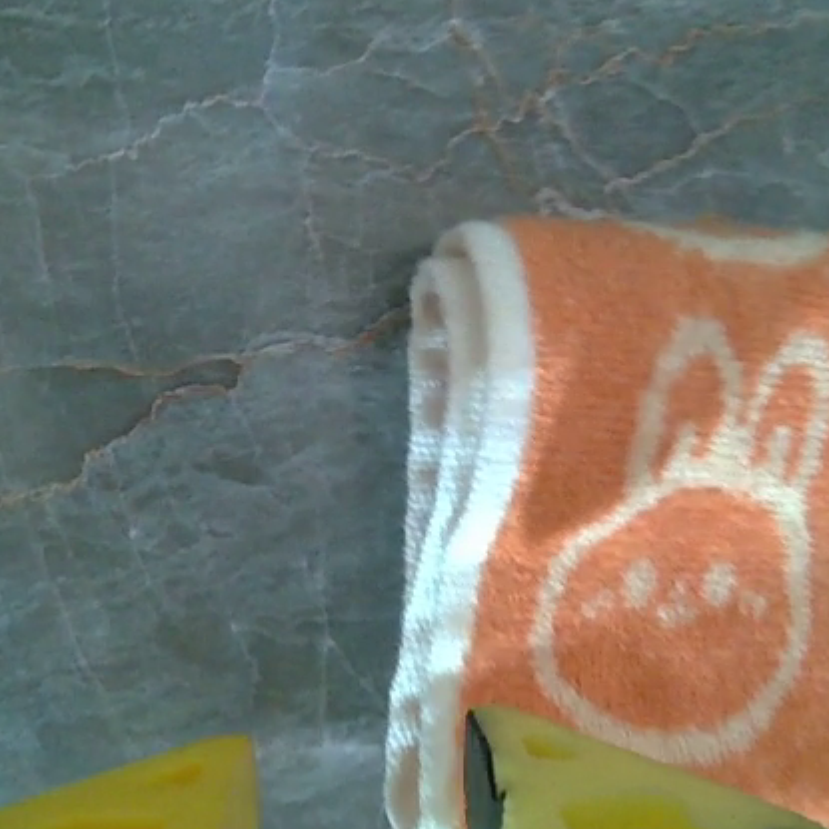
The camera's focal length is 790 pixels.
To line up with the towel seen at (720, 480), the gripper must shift right.
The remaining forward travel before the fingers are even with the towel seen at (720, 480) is 3.1 cm.
